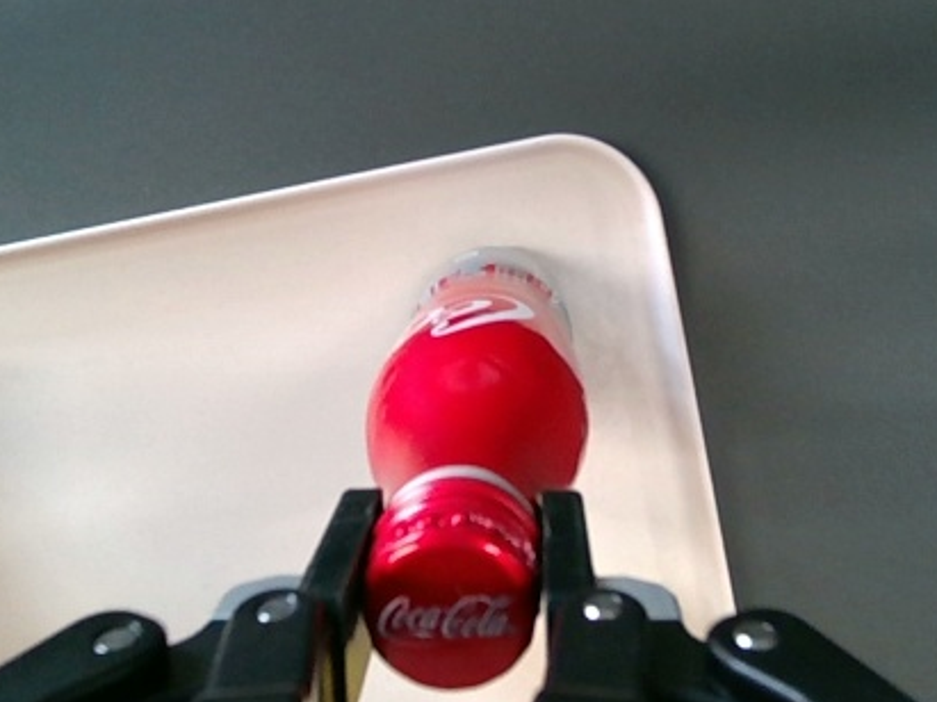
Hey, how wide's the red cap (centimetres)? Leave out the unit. 2.4
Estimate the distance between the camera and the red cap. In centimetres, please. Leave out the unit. 12.3
